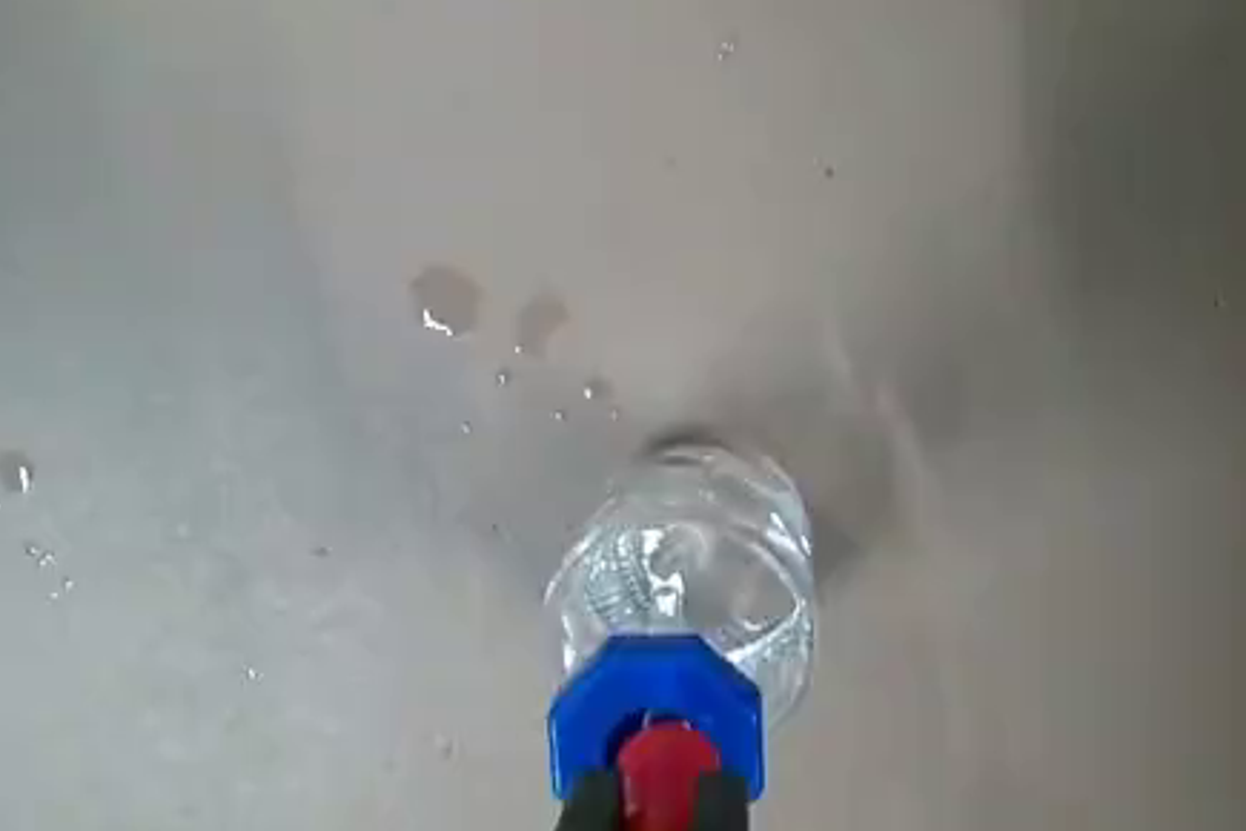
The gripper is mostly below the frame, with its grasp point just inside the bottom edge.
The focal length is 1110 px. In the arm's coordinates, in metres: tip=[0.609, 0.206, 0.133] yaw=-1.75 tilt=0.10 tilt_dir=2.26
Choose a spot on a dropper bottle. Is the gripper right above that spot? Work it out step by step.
Dropper bottle: pixel (683, 568)
Where the gripper would land: (725, 558)
Offset right in the image ≈ -0.003 m
Offset up in the image ≈ 0.019 m
Image right, in the arm's axes = (cos(yaw), sin(yaw)) = (cos(-1.75), sin(-1.75)) = (-0.178, -0.984)
Image up, in the arm's axes = (-sin(yaw), cos(yaw)) = (0.984, -0.178)
Move = offset right · image right + offset up · image up = -0.003 · (-0.178, -0.984) + 0.019 · (0.984, -0.178) = (0.019, 0.000) m
New position = tip + move = (0.609, 0.206) + (0.019, 0.000) = (0.628, 0.206) m
Length of the move = √(0.019² + 0.000²) = 0.019 m
Lined up (within 0.02 m)? 0.019 < 0.02, so yes
